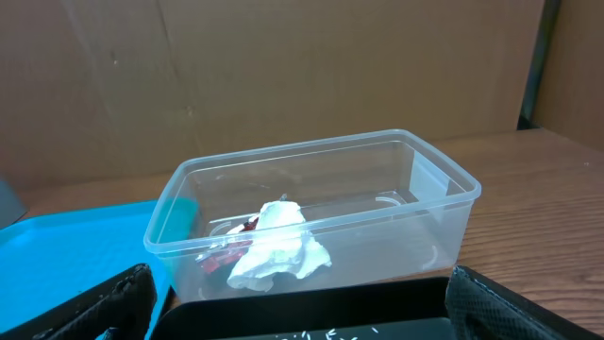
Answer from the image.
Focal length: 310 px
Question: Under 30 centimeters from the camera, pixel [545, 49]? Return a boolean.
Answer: false

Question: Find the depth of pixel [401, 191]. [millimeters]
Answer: approximately 450 millimeters

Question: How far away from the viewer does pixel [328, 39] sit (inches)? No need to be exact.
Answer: approximately 21 inches

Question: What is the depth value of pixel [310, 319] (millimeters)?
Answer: approximately 272 millimeters

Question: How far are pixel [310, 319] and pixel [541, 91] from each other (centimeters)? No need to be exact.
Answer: approximately 68 centimeters

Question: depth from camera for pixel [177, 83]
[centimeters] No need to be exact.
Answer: approximately 55 centimeters

